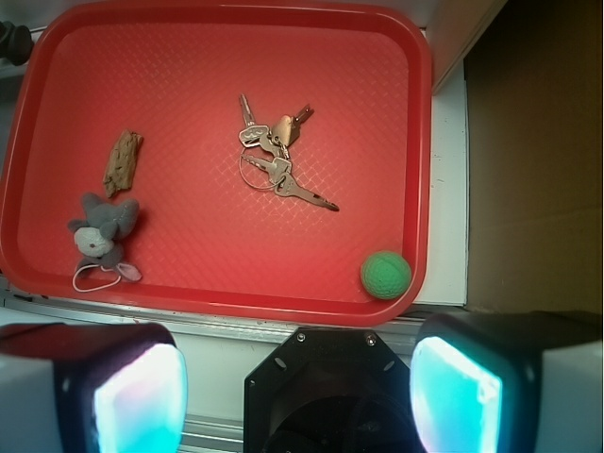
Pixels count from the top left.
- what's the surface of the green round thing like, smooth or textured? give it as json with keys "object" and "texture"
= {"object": "green ball", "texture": "textured"}
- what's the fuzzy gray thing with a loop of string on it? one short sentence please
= it's a small gray plush toy.
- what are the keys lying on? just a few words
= on the red tray
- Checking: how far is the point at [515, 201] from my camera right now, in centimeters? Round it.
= 23
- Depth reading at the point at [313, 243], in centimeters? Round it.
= 29
